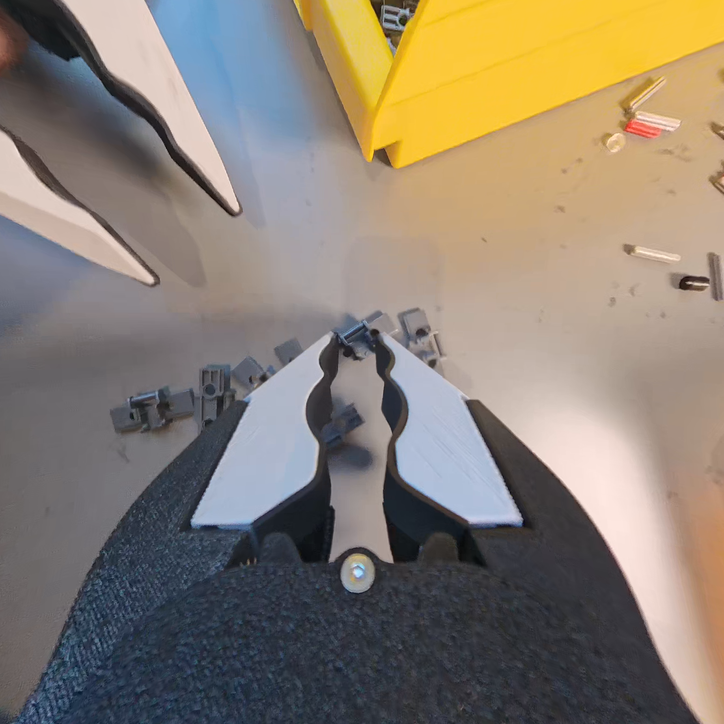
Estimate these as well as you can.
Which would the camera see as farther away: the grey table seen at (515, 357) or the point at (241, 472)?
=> the grey table seen at (515, 357)
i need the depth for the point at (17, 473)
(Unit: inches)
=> 5.9 inches
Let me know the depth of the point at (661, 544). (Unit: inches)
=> 6.3 inches
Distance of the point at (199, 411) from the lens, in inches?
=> 5.9 inches
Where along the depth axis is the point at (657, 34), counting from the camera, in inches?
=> 5.3 inches
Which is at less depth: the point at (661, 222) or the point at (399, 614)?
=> the point at (399, 614)
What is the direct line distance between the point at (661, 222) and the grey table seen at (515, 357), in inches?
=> 4.1 inches
